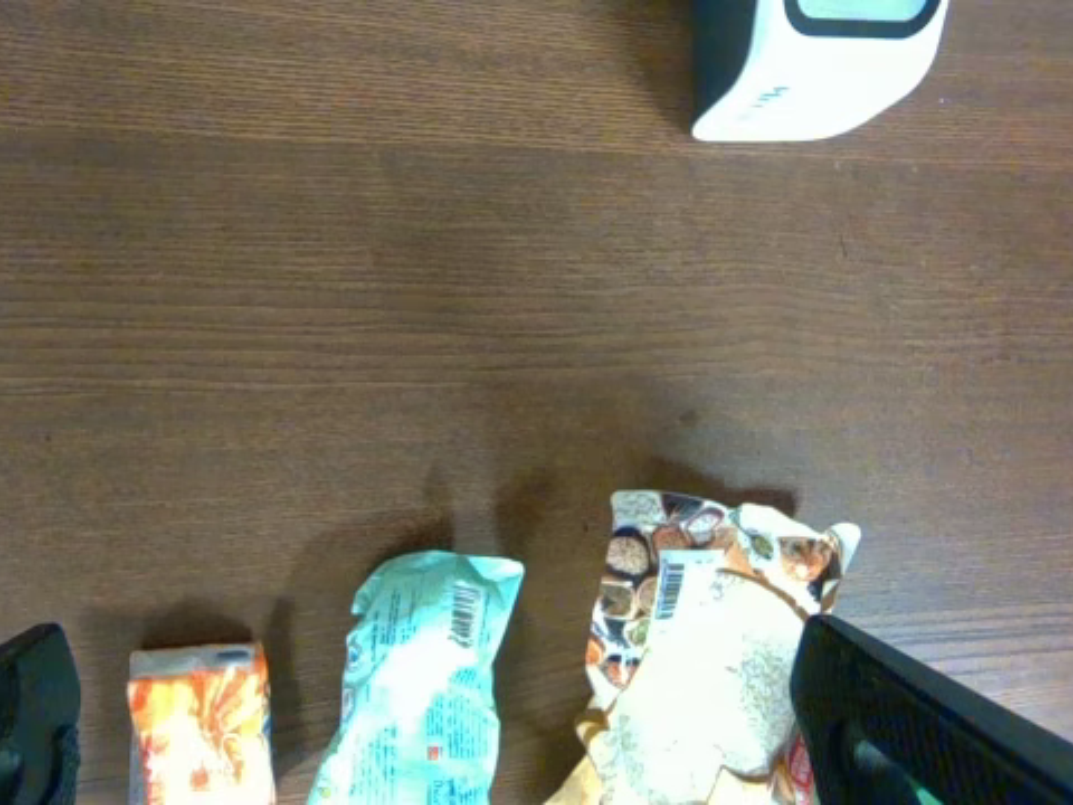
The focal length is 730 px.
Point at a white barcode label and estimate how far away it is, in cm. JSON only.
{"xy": [466, 593], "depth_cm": 29.0}
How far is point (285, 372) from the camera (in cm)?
30.6
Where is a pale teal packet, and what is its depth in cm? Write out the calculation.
Pixel: (410, 752)
Opposite edges: (344, 672), (493, 693)
Size in the image = √((493 - 344)² + (693 - 672)²) = 150 px
Actual size ≈ 6.2 cm
Distance = focal length · actual size / size in the image = 730 · 6.2 / 150 = 30.2 cm
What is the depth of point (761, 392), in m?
0.359
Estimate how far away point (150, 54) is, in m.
0.288
